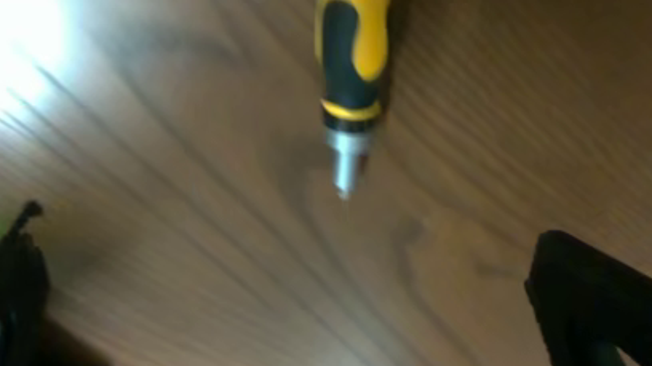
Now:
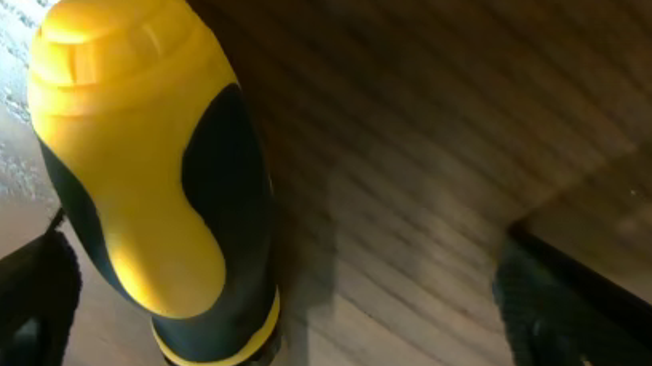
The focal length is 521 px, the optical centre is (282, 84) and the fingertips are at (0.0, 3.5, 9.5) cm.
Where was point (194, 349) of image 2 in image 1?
[354, 102]
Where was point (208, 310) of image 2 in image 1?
[368, 77]
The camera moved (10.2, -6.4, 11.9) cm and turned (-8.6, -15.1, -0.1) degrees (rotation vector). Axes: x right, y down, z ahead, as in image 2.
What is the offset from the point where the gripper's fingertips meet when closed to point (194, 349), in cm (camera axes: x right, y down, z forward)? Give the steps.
Match in image 1: (354, 102)
Lens distortion: small
With the camera's turn undone = (354, 102) rotated by (8.6, 15.1, 0.1) degrees = (504, 22)
Parallax in y = 22 - 349 = -327 px
Pixels from centre = 22 - 84 = -62 px
Depth = (focal length * move down - pixels from centre * move ahead) / parallax = (521 * (-6.4) - (-62) * 11.9) / (-327) = (-3334.4 - (-737.8)) / (-327) = -2596.6 / (-327) = 7.9 cm
Right of the camera = (x - centre x) * depth / focal length = (194 - 282) * 7.9 / 521 = -1.3 cm
Down from the camera = (y - centre y) * depth / focal length = (349 - 84) * 7.9 / 521 = 4.0 cm
Offset = (right, down, depth) - fingertips = (-1.3, 4.0, 7.9) - (0.0, 3.5, 9.5) = (-1.3, 0.5, -1.6) cm
If I closed now, would that point be between the fingertips? yes
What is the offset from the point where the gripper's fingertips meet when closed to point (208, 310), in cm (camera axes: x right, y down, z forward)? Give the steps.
Match in image 1: (368, 77)
Lens distortion: small
With the camera's turn undone = (368, 77) rotated by (8.6, 15.1, 0.1) degrees = (522, -6)
Parallax in y = -6 - 310 = -316 px
Pixels from centre = -6 - 84 = -90 px
Depth = (focal length * move down - pixels from centre * move ahead) / parallax = (521 * (-6.4) - (-90) * 11.9) / (-316) = (-3334.4 - (-1071)) / (-316) = -2263.4 / (-316) = 7.2 cm
Right of the camera = (x - centre x) * depth / focal length = (208 - 282) * 7.2 / 521 = -1.0 cm
Down from the camera = (y - centre y) * depth / focal length = (310 - 84) * 7.2 / 521 = 3.1 cm
Offset = (right, down, depth) - fingertips = (-1.0, 3.1, 7.2) - (0.0, 3.5, 9.5) = (-1.0, -0.4, -2.3) cm
If I closed now, would that point be between the fingertips? maybe
